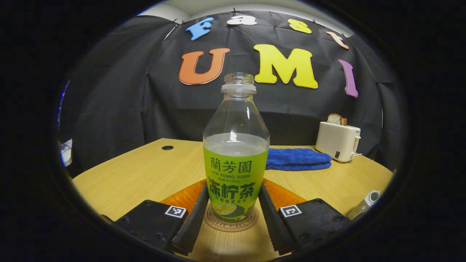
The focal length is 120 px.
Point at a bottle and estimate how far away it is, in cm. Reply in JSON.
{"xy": [235, 134], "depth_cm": 8.7}
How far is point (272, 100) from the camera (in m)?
0.472
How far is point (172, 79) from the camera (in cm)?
51.7
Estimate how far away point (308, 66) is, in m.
0.414
